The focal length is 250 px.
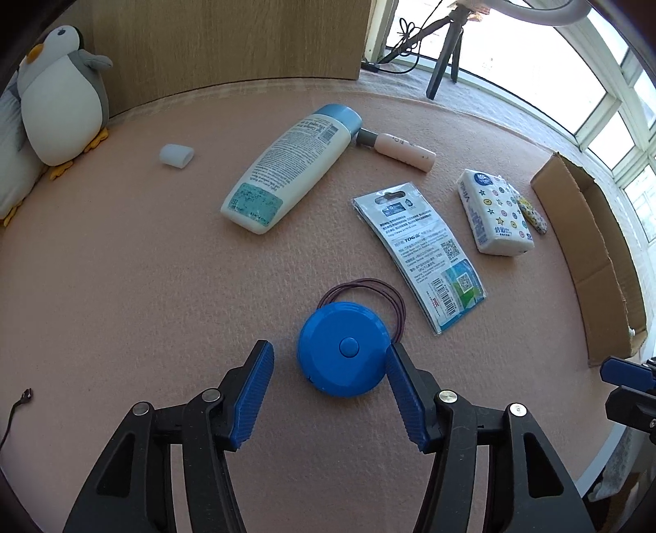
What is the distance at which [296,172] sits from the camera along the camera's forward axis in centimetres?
15.5

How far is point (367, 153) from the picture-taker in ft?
0.673

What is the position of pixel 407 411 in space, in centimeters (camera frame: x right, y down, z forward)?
(2.9, 4.9, 8.3)

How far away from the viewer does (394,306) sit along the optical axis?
0.150 m

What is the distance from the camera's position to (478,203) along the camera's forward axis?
173 mm

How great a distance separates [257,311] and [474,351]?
0.145m

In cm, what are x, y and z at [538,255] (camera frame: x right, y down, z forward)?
(21.5, -2.5, 19.5)

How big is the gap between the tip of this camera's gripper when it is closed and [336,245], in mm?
67

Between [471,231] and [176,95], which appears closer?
[471,231]

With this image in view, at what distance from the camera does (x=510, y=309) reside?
0.542 feet

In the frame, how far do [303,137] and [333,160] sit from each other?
2.9 cm

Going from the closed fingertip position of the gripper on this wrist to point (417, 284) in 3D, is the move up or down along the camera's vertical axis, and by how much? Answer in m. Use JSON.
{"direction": "up", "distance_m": 0.032}

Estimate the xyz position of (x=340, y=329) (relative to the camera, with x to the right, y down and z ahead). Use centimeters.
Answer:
(0.5, 2.4, 12.1)

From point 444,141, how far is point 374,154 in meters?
0.107

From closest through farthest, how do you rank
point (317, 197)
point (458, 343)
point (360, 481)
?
point (360, 481), point (458, 343), point (317, 197)

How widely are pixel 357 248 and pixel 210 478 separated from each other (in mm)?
149

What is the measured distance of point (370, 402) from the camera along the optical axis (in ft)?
0.424

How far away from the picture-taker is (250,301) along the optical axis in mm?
142

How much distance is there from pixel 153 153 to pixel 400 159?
23.9 cm

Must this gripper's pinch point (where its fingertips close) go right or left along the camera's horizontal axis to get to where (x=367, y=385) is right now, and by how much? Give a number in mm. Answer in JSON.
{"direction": "right", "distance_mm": 19}

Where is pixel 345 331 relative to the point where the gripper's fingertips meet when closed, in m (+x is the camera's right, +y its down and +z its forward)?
(0.008, -0.010, -0.009)

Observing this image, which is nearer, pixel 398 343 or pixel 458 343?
pixel 398 343

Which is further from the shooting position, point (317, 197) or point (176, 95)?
point (176, 95)

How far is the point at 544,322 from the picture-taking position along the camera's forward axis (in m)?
0.167

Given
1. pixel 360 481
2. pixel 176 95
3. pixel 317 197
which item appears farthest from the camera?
pixel 176 95

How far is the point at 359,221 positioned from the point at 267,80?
10.28 inches

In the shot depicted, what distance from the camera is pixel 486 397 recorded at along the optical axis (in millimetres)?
137
